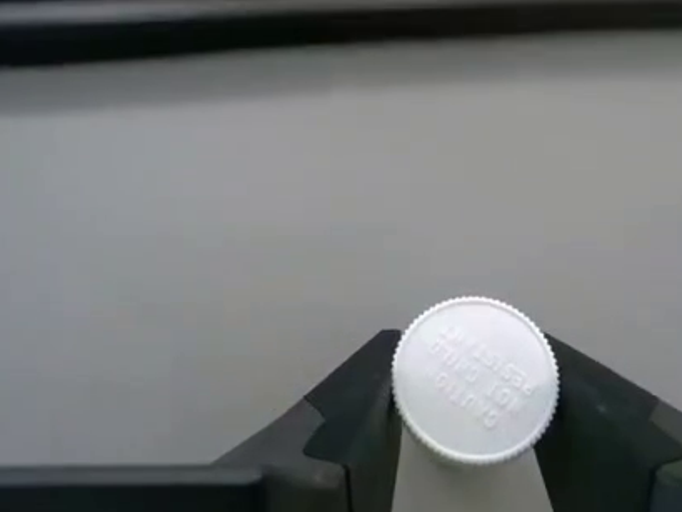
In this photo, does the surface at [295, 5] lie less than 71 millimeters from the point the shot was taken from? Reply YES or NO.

NO

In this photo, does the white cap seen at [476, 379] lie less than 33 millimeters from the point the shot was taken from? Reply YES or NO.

NO

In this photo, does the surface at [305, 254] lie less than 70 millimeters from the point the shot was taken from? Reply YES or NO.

NO

